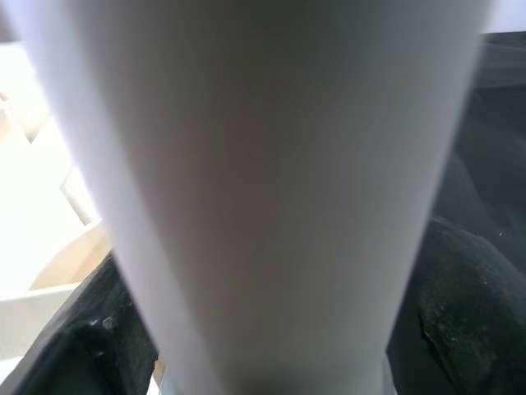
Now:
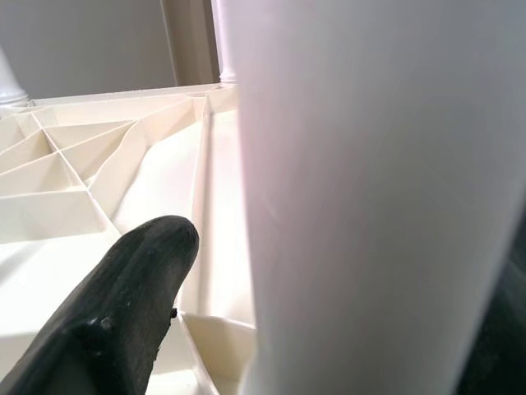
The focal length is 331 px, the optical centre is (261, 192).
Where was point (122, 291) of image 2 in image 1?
on the gripper
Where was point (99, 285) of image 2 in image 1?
on the gripper
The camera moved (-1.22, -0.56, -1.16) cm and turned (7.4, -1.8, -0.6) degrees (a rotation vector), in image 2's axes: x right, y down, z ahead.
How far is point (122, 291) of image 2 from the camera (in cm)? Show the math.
Match in image 1: it moves with the camera, so can't triangulate
Estimated depth ≈ 6.1 cm
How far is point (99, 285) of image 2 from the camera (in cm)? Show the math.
Match in image 1: it moves with the camera, so can't triangulate
Estimated depth ≈ 6.3 cm
